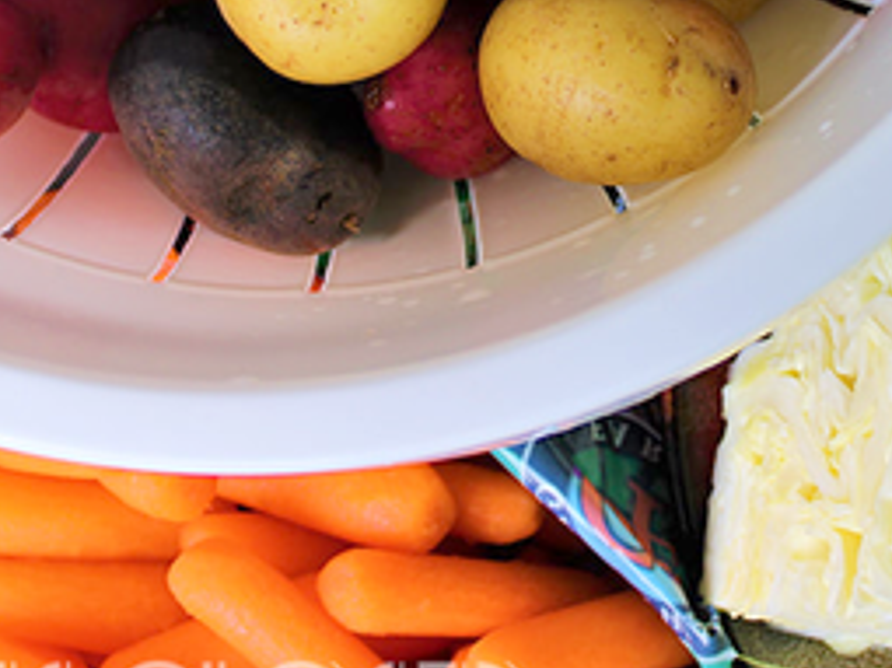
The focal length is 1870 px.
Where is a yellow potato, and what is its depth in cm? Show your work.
Pixel: (613, 78)
Endpoints: (480, 54), (750, 99)
Span in pixels = sqrt((750 - 480)^2 + (99 - 54)^2) = 274 px
Physical span ≈ 3.7 cm
Distance = focal length * physical span / span in pixels = 1870 * 3.7 / 274 = 25.3 cm
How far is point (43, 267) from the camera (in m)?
0.268
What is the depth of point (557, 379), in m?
0.238
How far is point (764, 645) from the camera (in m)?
0.362
